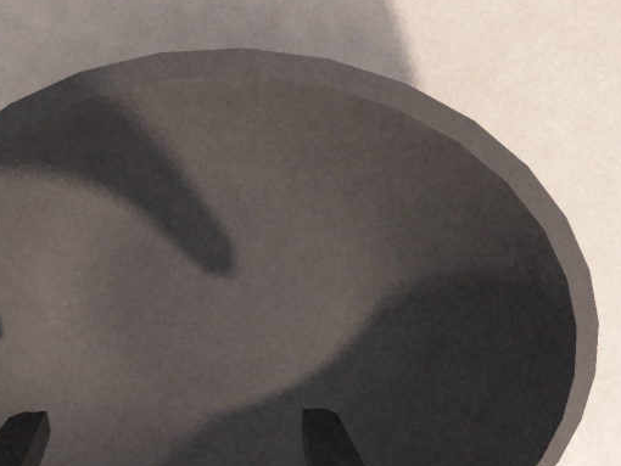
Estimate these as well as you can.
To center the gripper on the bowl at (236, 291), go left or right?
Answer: Right
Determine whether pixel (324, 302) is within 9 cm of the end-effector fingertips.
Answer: Yes
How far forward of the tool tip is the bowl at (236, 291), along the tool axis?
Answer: 20 mm
